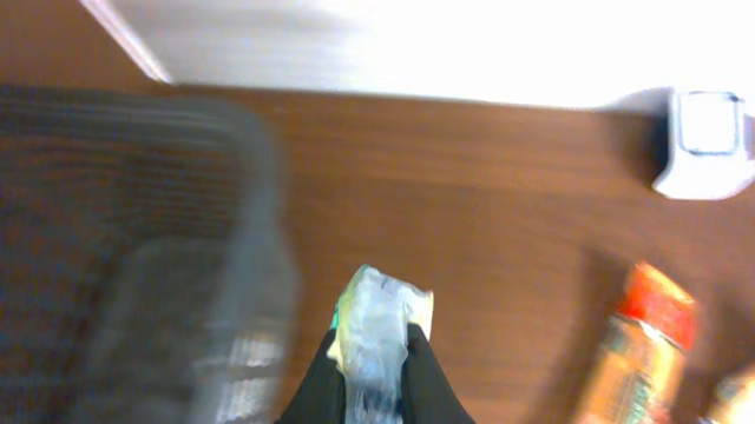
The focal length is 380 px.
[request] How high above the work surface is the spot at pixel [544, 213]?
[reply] Roughly 0.0 cm
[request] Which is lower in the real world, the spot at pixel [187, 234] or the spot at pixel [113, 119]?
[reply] The spot at pixel [187, 234]
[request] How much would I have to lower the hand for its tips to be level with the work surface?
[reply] Roughly 35.6 cm
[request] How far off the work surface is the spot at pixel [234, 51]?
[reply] Roughly 10.0 cm
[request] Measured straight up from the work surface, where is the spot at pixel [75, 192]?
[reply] Roughly 14.0 cm
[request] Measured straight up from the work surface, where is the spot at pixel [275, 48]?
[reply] Roughly 10.5 cm
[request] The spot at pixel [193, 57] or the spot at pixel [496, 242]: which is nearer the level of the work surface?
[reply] The spot at pixel [496, 242]
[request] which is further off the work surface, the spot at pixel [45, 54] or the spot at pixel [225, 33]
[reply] The spot at pixel [45, 54]
